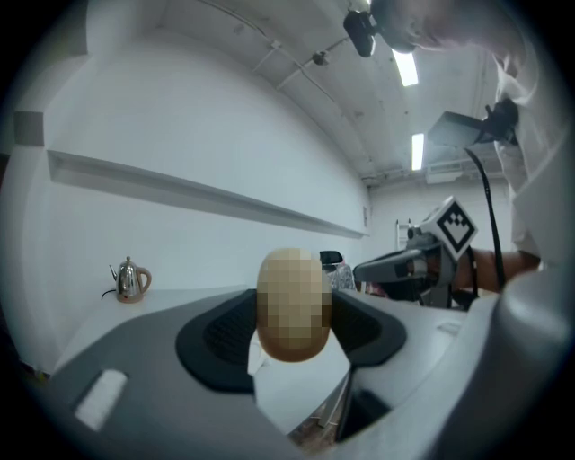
The soap @ 295,305 sits 0.08 m from the camera.
The range from the camera to the surface at 322,153 is 1.86 m.
The real-world distance between the surface at 262,249 and the soap @ 295,305 is approximately 1.19 m.
